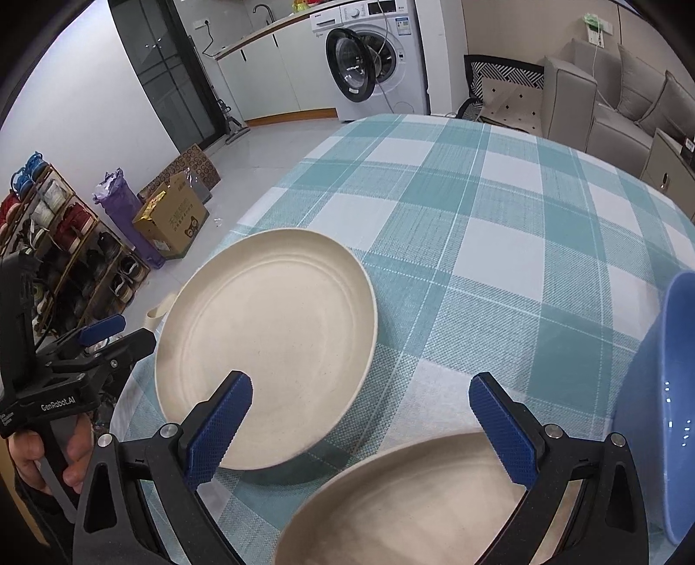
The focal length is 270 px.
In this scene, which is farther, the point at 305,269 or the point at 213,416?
the point at 305,269

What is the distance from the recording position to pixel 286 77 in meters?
1.386

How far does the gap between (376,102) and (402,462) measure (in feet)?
5.518

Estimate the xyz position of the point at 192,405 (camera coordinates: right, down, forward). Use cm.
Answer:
(-13.6, 8.5, 17.2)

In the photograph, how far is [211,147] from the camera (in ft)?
6.044

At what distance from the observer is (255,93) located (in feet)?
5.312

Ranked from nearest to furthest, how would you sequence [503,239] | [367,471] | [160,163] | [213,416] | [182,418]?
[213,416] < [367,471] < [182,418] < [503,239] < [160,163]

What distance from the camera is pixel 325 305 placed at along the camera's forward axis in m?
0.197

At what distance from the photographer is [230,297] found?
0.223 metres

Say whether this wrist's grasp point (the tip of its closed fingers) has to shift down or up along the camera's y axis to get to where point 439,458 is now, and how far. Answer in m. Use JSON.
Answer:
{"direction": "down", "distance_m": 0.046}

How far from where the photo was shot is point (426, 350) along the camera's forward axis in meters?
0.169

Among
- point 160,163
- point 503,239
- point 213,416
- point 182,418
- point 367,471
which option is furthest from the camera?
point 160,163

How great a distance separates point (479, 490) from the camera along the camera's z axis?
109 mm

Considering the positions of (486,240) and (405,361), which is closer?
(405,361)

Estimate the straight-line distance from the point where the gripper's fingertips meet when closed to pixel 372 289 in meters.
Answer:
0.059

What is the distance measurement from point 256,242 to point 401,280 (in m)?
0.136

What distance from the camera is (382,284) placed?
0.204m

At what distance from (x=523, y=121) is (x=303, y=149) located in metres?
1.431

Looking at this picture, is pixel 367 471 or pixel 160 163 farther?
pixel 160 163

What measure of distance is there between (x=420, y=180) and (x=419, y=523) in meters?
0.305

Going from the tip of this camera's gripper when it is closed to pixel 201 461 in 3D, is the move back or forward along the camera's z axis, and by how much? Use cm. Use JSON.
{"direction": "back", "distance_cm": 6.9}

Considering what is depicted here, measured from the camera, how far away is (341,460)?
14.2 centimetres

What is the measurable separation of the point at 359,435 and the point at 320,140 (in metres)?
1.675

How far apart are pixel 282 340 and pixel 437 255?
13.9 centimetres

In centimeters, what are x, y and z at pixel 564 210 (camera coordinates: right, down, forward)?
(21.7, -9.6, 20.9)

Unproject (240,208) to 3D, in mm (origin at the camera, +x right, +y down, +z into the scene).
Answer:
(-588, -454, 1165)

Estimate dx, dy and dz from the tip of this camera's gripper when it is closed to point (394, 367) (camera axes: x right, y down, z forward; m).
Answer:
(0.021, 0.007, 0.039)
